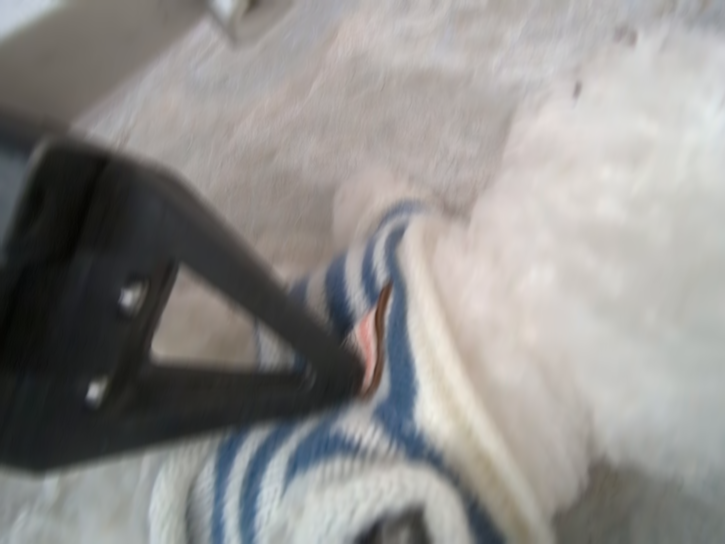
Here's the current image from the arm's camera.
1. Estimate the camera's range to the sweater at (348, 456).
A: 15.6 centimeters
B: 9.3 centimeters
B: 9.3 centimeters
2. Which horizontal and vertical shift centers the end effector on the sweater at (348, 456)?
Left by 0.5 centimeters, then up by 1.2 centimeters
